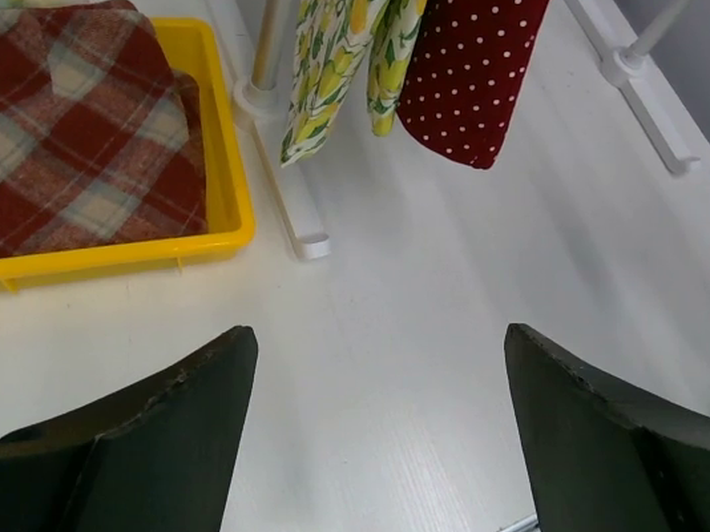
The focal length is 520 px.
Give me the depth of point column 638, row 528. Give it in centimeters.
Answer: Approx. 7.0 cm
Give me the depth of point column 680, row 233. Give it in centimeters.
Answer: Approx. 62.6 cm
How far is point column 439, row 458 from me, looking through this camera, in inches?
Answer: Approx. 17.3 in
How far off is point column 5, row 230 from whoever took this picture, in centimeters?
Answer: Approx. 39.8 cm
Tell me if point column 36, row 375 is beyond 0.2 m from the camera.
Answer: Yes
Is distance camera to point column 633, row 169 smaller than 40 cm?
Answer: No
